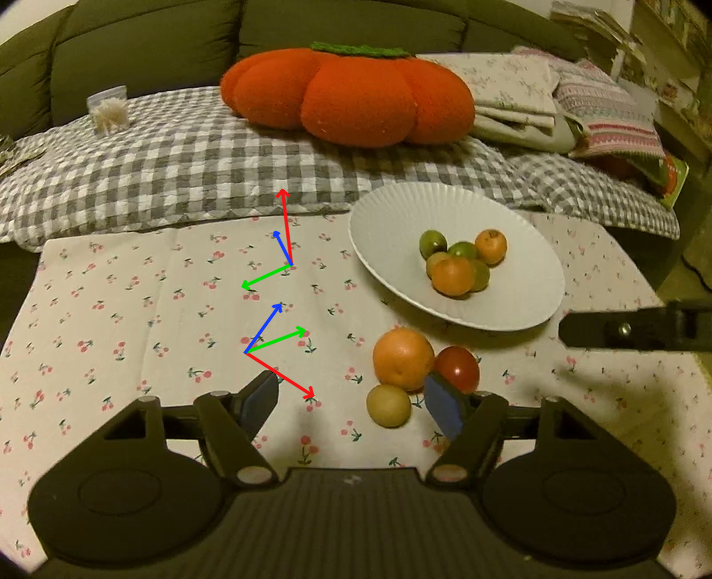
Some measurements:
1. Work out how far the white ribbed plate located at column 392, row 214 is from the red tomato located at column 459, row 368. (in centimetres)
18.2 centimetres
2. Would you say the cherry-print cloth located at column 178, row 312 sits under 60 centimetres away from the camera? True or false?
True
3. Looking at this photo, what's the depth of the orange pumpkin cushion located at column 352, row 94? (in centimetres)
30.0 centimetres
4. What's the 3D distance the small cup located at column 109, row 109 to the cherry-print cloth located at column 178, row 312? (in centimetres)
41.1 centimetres
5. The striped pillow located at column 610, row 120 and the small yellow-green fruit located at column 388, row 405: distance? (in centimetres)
72.4 centimetres
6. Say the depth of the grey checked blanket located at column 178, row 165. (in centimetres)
31.2 centimetres
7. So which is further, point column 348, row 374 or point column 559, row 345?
Point column 559, row 345
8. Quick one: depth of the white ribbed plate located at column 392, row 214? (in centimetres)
33.0 centimetres
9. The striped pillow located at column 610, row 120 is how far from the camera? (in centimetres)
45.4 centimetres
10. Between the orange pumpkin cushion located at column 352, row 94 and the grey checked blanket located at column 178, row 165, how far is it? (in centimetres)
20.4 centimetres
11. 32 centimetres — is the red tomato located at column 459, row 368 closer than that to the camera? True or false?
True
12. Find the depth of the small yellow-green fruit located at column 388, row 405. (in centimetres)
19.3 centimetres
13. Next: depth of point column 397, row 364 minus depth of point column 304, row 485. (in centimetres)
14.7 centimetres
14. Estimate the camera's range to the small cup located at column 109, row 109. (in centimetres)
35.7 centimetres
